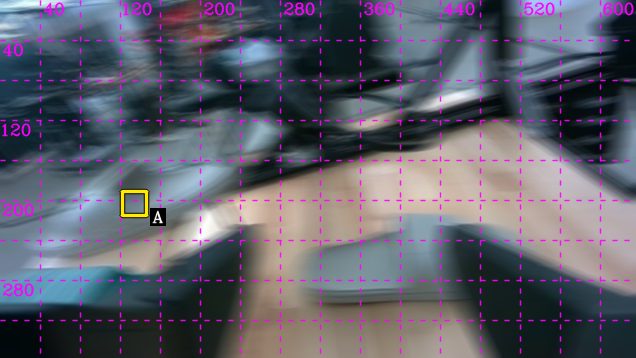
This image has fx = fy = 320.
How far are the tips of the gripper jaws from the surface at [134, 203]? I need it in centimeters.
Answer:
The surface at [134, 203] is located 34.1 centimetres from the end effector's fingertips.
